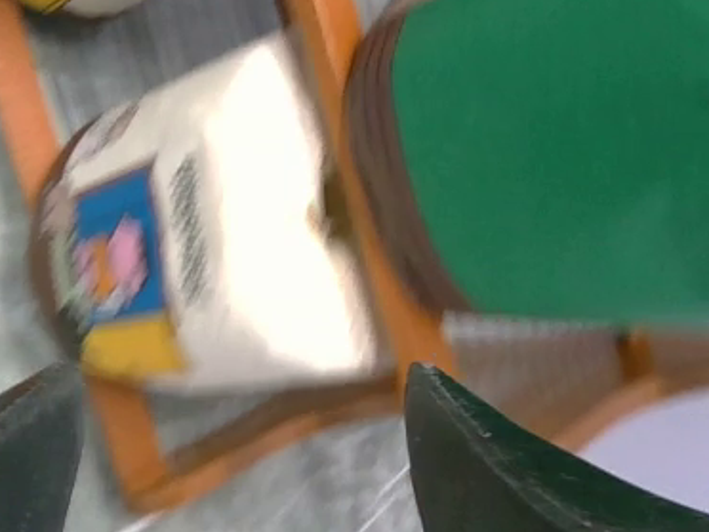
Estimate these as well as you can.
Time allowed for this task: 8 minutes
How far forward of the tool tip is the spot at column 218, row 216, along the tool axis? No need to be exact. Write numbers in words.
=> Seven centimetres.
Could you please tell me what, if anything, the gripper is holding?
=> The gripper does not appear to be holding anything.
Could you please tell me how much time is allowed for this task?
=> The time allowed is 8 minutes.
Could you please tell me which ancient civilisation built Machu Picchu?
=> Machu Picchu was built by the Inca civilisation.
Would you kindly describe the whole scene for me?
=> The view looks down at an orange-brown frame with compartments, one of which holds a shiny pale item with a colourful printed label. A large green-faced object with a brown, layered-looking edge is at the upper right. Two dark gripper fingers show at the bottom, over a grey surface.
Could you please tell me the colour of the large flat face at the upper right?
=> It is green.
